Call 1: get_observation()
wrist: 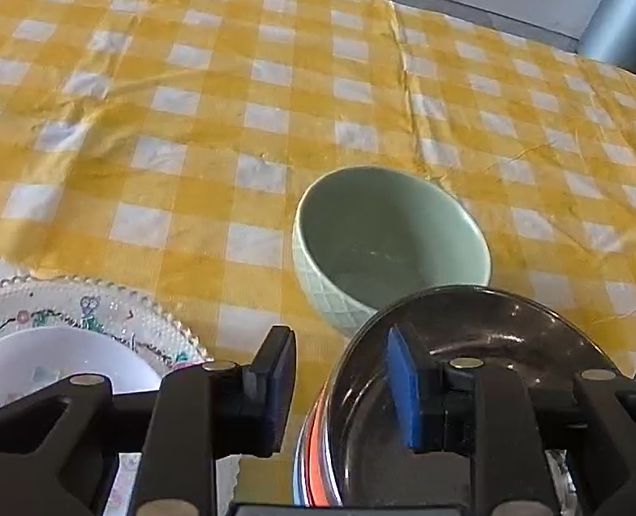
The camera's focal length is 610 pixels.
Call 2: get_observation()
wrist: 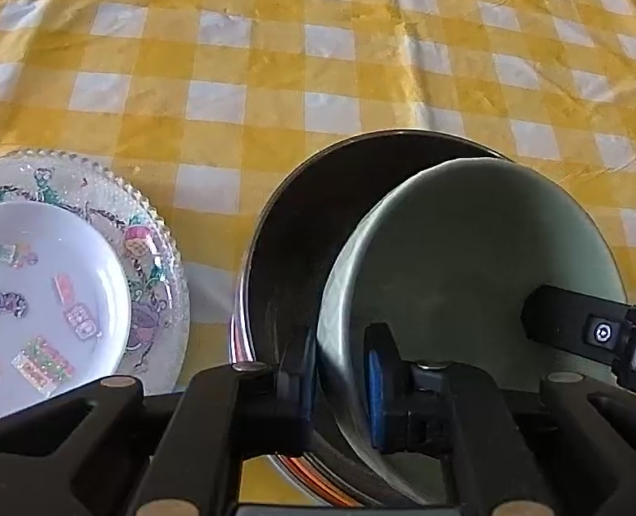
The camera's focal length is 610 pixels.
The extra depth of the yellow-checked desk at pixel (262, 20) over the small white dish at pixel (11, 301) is 11.6 centimeters.
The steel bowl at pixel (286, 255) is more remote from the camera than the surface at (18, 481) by 10.9 centimeters.
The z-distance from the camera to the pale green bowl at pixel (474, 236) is 16.6 centimeters.
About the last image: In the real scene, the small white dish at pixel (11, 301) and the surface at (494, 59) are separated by 31.2 centimeters, point to point.
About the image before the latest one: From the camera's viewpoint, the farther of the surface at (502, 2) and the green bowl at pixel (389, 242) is the surface at (502, 2).
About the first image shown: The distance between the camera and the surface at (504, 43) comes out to 56.8 centimeters.
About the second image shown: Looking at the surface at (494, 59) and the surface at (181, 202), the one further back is the surface at (494, 59).
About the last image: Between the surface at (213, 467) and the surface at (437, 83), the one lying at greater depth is the surface at (437, 83).
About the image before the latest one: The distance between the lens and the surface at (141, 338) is 26.0 centimeters.
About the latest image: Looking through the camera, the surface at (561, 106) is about 35.8 centimeters away.
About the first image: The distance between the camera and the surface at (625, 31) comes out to 141.8 centimeters.
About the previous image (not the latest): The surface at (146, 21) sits 43.2 centimeters from the camera.
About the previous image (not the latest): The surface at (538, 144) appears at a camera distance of 46.2 centimeters.
